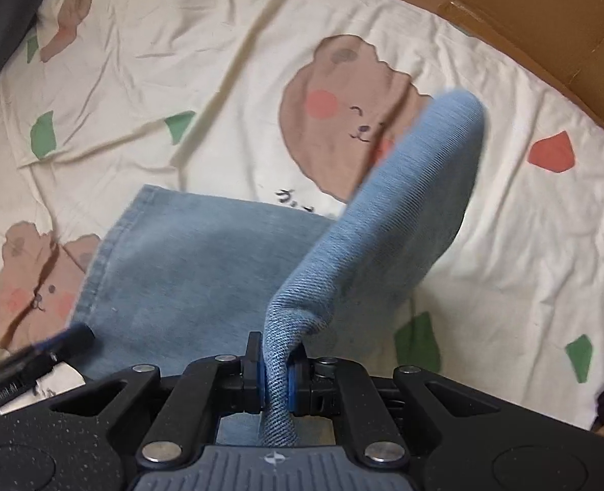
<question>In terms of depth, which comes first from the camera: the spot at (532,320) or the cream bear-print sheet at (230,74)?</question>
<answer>spot at (532,320)</answer>
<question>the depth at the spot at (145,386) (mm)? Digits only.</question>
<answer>78</answer>
